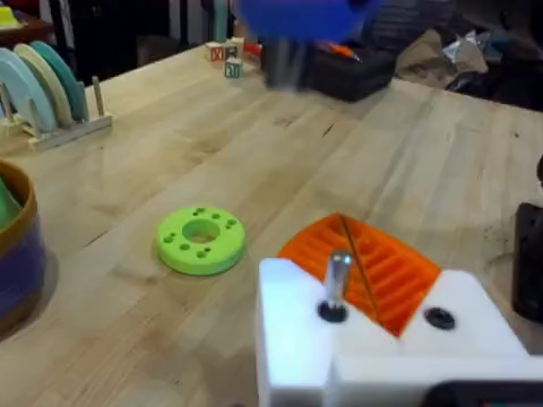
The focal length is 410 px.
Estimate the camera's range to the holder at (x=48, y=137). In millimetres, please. 533
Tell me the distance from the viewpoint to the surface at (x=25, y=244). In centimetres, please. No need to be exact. 29
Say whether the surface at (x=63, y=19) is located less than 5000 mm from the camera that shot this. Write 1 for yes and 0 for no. 1
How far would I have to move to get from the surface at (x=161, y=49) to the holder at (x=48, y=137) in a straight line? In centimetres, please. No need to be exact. 205
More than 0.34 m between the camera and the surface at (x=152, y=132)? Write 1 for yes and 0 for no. 1
